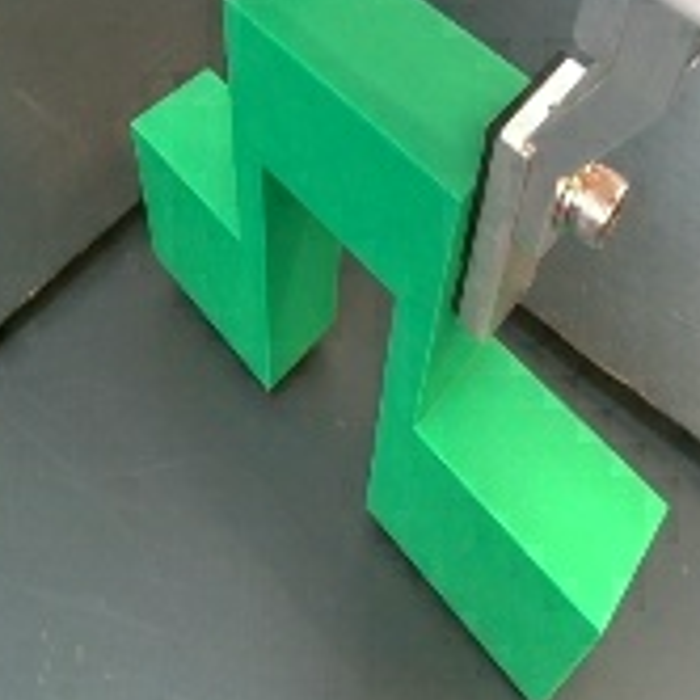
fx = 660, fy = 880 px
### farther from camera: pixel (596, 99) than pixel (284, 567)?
No.

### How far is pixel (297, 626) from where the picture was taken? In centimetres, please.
It's roughly 18.3 cm from the lens.

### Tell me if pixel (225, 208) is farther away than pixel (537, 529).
Yes.

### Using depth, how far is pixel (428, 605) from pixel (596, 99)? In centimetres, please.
Best guess: 12.2 cm.

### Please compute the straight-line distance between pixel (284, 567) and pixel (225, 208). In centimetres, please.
It's about 8.0 cm.

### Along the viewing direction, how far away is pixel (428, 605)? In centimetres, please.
About 18.8 cm.

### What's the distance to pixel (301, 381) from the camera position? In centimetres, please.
22.1 cm or so.

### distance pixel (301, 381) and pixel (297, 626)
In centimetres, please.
The distance is about 6.2 cm.

